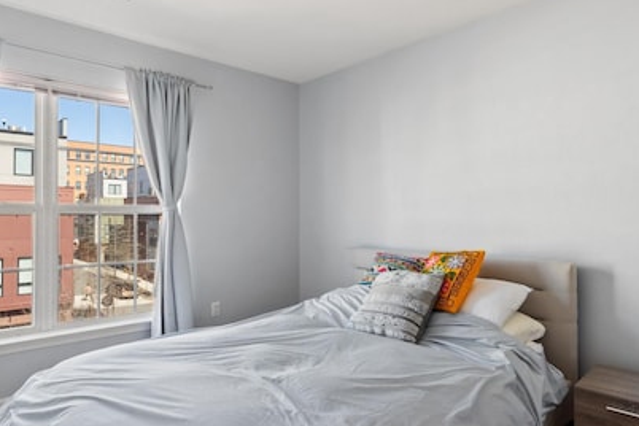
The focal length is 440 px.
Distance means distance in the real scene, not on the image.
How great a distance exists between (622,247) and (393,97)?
1879 millimetres

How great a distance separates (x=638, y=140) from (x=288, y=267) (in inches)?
111

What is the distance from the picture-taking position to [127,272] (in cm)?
334

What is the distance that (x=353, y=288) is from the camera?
9.56 feet

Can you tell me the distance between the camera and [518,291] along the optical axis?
2344 mm

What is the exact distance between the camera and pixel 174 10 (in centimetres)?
289

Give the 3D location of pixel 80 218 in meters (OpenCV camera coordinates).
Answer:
(-1.69, 0.05, 3.17)

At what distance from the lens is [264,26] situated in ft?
10.2

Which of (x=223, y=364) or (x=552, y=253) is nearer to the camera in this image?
(x=223, y=364)

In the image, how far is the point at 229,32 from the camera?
320 cm

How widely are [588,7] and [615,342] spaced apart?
1823mm

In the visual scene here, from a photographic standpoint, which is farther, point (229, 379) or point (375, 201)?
point (375, 201)

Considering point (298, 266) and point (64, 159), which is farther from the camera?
point (298, 266)

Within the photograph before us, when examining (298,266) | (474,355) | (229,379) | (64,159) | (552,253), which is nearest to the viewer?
(229,379)

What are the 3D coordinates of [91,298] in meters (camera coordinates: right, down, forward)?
(-1.65, 0.62, 3.19)

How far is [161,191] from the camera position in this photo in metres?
3.34

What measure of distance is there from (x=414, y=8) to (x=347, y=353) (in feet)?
6.95

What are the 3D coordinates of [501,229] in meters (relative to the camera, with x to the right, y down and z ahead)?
(1.16, 0.11, 2.77)

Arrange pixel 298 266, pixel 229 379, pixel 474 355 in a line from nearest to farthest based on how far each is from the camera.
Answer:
1. pixel 229 379
2. pixel 474 355
3. pixel 298 266

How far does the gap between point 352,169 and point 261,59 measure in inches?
45.1

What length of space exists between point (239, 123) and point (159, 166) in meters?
0.84

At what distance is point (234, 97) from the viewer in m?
3.83

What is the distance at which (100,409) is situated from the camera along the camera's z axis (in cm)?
146
